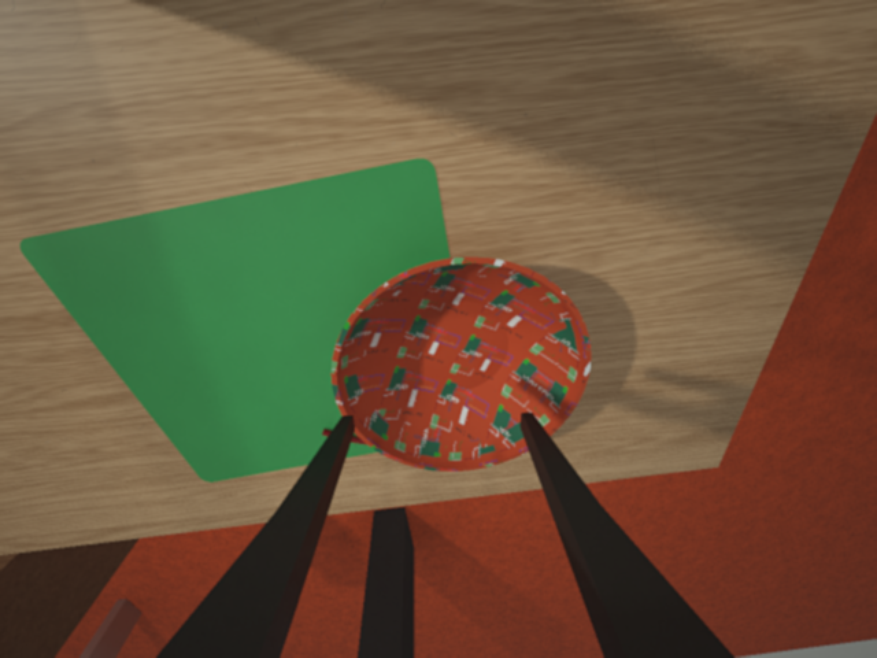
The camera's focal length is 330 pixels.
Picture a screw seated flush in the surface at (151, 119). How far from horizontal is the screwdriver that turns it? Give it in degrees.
90
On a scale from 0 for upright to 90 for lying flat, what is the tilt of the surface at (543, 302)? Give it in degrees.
40
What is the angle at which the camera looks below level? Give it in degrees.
62
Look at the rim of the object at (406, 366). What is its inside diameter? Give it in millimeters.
188
